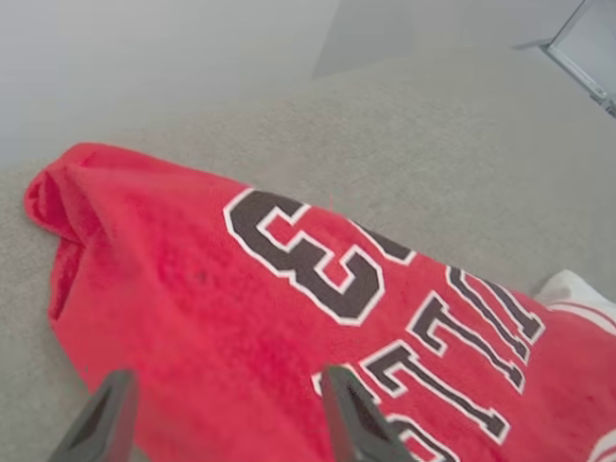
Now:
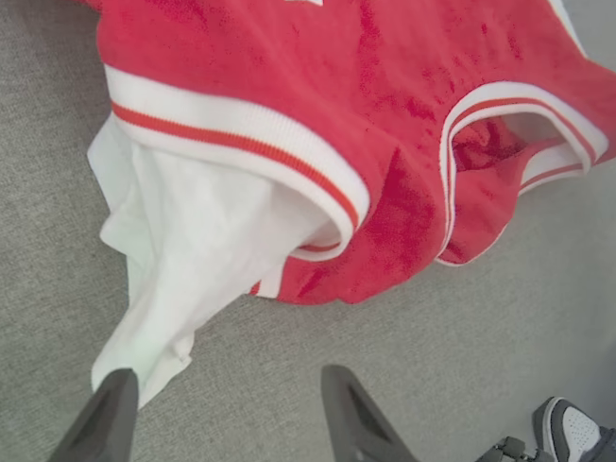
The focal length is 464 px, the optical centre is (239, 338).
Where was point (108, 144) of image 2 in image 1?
out of view
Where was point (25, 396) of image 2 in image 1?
out of view
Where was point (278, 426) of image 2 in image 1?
out of view
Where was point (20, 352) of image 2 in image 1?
out of view
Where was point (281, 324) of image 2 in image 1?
out of view
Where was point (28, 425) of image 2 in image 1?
out of view
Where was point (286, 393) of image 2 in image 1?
out of view
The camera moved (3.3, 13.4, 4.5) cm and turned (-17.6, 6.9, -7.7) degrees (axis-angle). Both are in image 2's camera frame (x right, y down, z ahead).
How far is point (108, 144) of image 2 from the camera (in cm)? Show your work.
In image 1: out of view, so can't triangulate
Estimated depth ≈ 17.2 cm
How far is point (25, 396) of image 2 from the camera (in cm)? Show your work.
In image 1: out of view, so can't triangulate
Estimated depth ≈ 16.1 cm
